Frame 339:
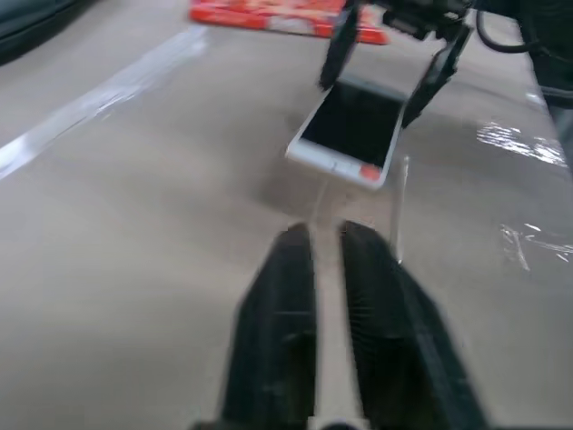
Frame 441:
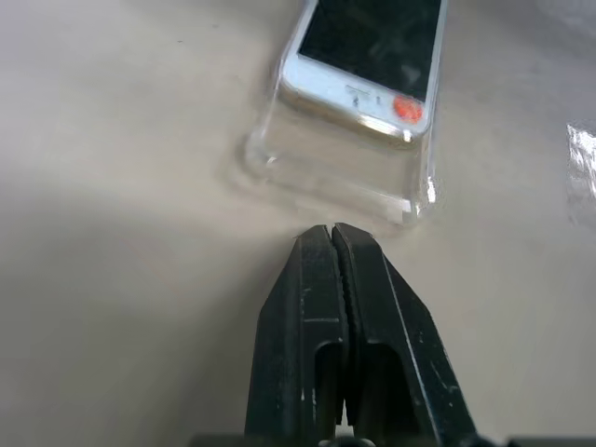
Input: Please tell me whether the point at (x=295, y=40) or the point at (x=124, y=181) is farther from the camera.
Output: The point at (x=295, y=40).
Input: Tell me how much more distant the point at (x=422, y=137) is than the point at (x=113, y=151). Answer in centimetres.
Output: Approximately 2.2 centimetres.
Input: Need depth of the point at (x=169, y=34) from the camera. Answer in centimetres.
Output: Approximately 12.1 centimetres.
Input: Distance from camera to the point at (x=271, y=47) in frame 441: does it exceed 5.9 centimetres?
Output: Yes.
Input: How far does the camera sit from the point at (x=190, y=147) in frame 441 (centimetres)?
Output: Approximately 10.7 centimetres.
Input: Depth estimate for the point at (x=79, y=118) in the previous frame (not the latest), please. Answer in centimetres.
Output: Approximately 24.5 centimetres.
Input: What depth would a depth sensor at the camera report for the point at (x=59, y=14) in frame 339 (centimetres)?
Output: Approximately 30.6 centimetres.
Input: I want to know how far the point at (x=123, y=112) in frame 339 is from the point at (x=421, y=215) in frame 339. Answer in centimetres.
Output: Approximately 22.1 centimetres.
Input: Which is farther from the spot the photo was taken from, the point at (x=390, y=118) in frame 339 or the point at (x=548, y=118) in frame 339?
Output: The point at (x=548, y=118) in frame 339.
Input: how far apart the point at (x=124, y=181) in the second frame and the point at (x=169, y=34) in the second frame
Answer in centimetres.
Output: Approximately 5.6 centimetres.
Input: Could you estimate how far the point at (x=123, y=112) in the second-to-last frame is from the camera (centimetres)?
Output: Approximately 25.8 centimetres.
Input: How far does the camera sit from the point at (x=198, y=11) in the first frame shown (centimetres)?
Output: Approximately 38.5 centimetres.
